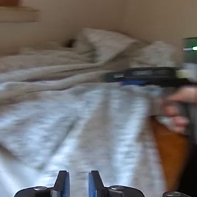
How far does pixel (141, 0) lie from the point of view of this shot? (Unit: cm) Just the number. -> 96
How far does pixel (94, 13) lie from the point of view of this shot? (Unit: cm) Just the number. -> 81
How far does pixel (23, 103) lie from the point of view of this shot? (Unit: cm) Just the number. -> 34
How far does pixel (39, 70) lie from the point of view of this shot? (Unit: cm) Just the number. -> 43
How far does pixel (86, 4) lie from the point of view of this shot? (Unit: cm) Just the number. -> 75
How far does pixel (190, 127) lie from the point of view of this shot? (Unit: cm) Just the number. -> 41
